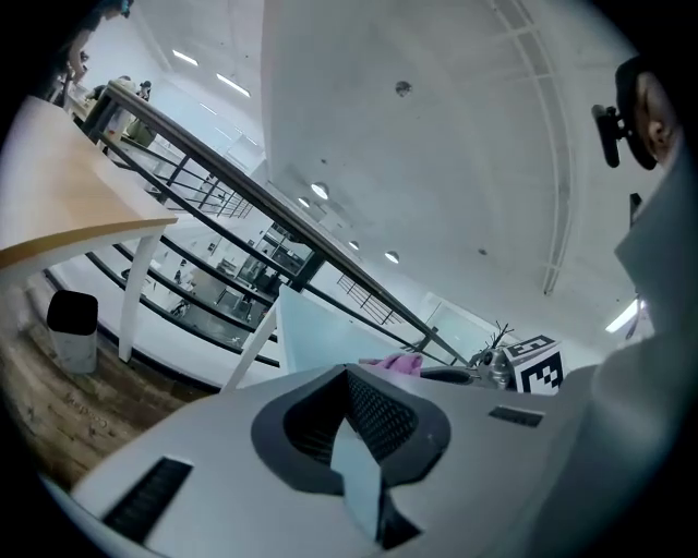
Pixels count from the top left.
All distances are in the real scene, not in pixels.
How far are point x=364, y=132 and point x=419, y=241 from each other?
10.2 feet.
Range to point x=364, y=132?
8.4 feet.
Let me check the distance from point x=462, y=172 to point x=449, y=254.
7.4 feet.
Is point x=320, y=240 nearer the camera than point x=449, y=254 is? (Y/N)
Y.
